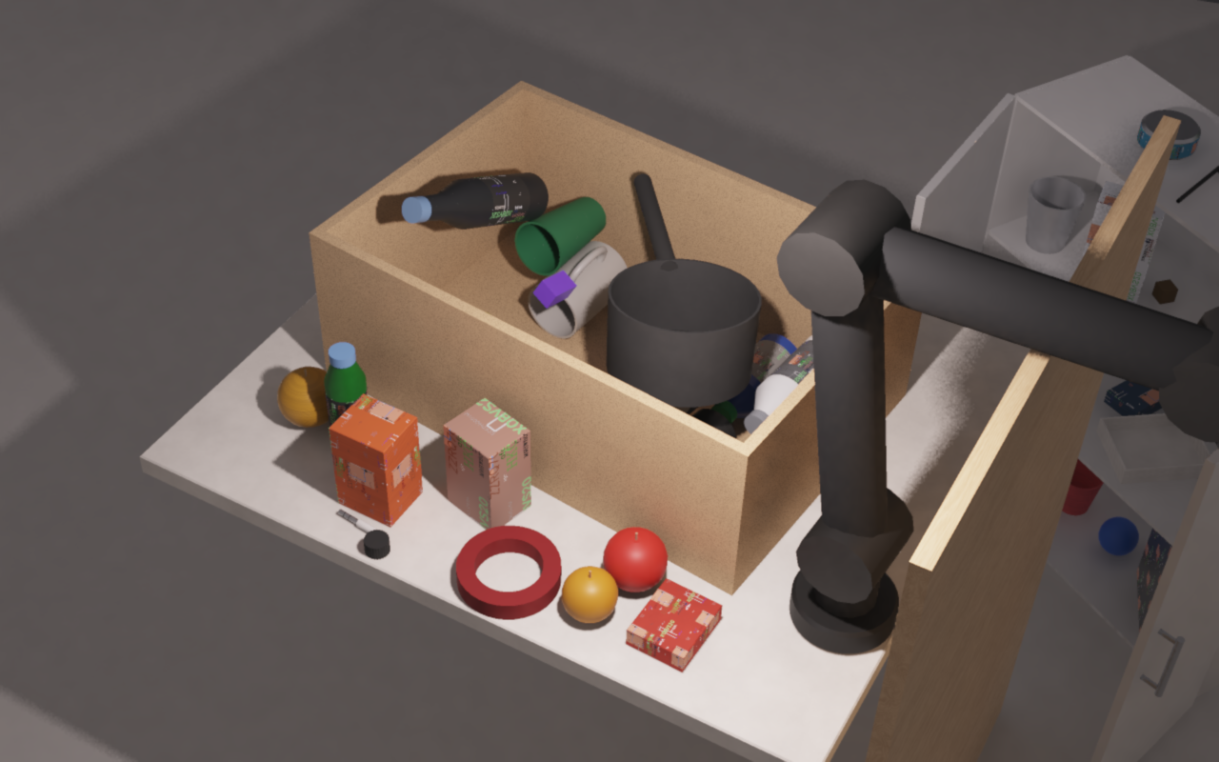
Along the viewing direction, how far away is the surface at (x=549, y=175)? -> 2.24 m
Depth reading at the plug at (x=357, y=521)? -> 1.91 m
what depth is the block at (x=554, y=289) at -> 2.06 m
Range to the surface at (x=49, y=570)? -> 2.84 m
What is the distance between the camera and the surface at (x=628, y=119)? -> 3.85 m
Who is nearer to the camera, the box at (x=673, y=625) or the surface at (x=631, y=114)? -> The box at (x=673, y=625)
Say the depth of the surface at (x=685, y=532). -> 1.84 m
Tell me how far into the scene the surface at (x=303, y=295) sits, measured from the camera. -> 3.37 m
